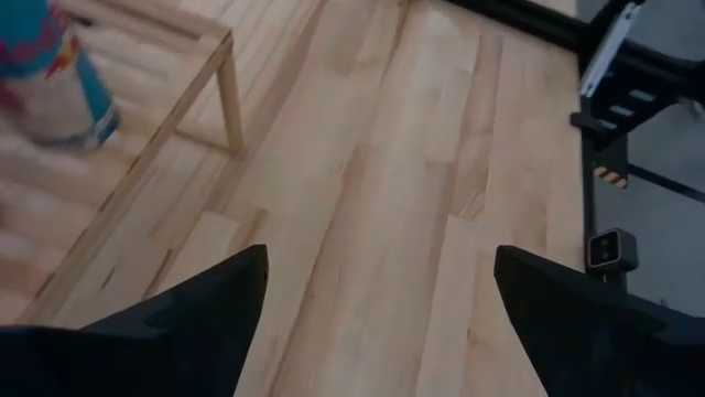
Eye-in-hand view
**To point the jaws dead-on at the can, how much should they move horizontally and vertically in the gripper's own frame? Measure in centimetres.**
16.4 centimeters to the left; 4.0 centimeters up.

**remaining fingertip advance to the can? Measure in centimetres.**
9.2 centimeters.

